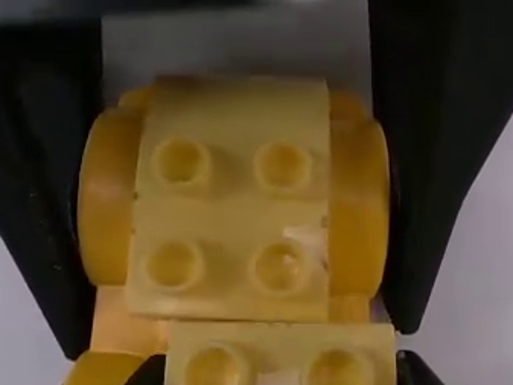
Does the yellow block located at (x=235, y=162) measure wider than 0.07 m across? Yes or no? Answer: no
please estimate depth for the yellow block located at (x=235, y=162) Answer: 0.094 m
